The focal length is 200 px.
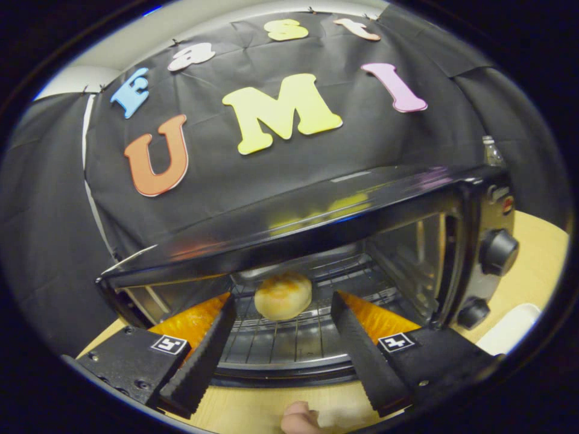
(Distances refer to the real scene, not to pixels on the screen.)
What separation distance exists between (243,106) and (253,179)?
315 mm

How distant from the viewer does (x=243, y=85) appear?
547 mm

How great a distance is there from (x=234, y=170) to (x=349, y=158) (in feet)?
1.194

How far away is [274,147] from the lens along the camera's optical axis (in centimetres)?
56.8

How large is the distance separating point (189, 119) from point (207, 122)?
8.1 cm

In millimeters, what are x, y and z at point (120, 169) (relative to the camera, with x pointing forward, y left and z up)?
(555, 714, 239)

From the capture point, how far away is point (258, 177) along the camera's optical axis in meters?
0.582

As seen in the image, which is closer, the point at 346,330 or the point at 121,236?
the point at 346,330

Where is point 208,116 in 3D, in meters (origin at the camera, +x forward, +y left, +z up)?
(0.551, 0.282, 0.412)

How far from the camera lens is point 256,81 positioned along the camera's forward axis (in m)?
0.544

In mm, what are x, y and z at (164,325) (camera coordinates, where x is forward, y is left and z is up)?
(80, 76, -75)

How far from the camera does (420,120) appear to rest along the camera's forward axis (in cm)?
50.1

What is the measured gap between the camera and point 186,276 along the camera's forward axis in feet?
0.313

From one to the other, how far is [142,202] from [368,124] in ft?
2.884

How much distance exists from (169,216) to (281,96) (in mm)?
632

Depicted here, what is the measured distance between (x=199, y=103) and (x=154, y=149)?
0.261 meters

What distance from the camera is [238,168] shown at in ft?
1.894

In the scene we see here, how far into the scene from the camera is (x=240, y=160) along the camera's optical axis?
1.886 ft

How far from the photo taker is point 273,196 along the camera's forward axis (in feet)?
1.915

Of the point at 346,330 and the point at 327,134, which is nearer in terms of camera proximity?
the point at 346,330

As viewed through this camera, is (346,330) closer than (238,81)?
Yes
